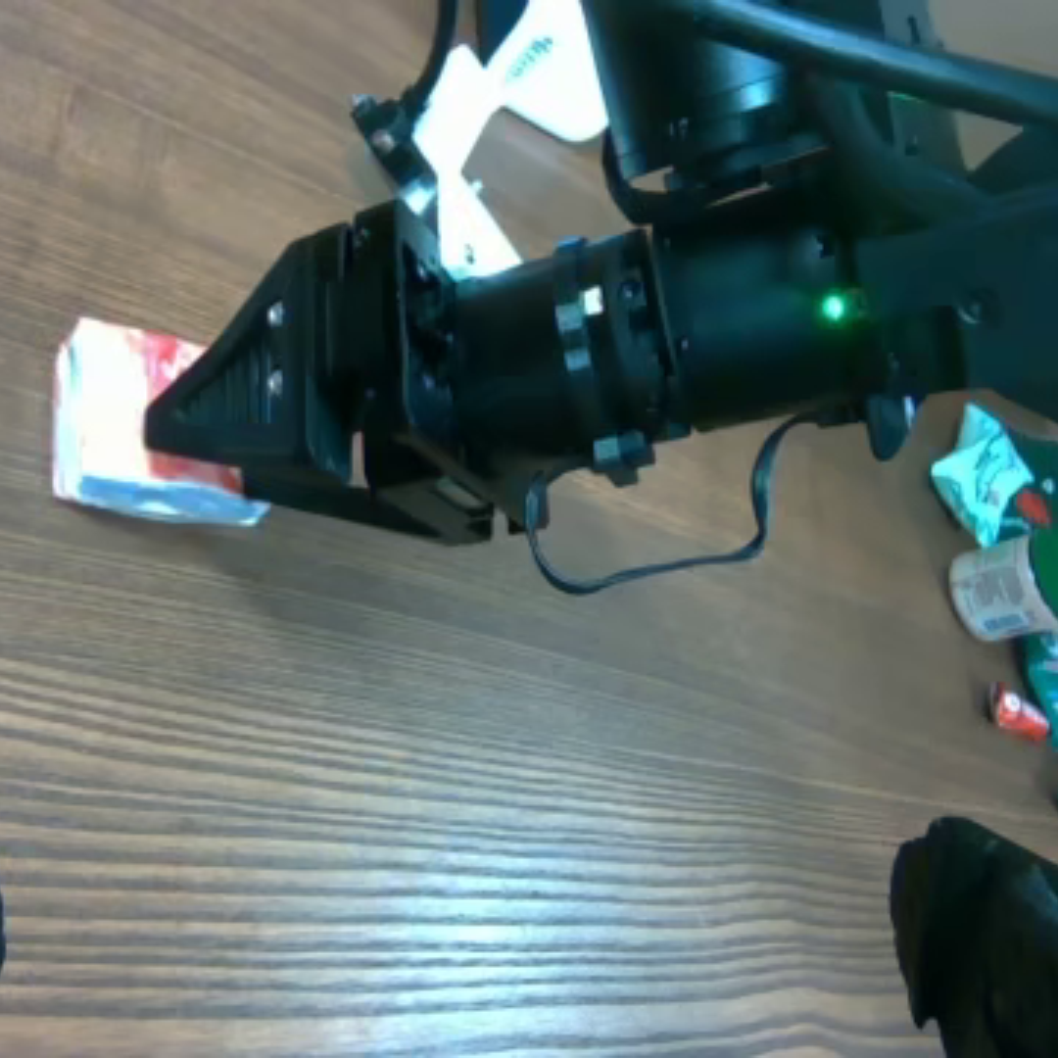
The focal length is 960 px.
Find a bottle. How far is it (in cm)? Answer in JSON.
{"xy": [1030, 586], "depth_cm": 65.3}
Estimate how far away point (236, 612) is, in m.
0.331
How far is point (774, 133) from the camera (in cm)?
21.1
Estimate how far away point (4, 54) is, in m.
0.344
